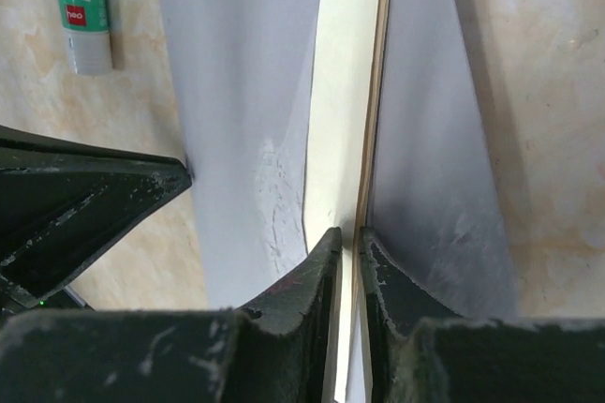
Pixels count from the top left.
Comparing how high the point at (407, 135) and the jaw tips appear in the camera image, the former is higher.
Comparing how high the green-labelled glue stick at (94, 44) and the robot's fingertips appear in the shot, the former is higher.
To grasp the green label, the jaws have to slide left.
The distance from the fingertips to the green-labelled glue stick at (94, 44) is 16.6 cm.
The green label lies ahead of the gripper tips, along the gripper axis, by 11.0 cm.
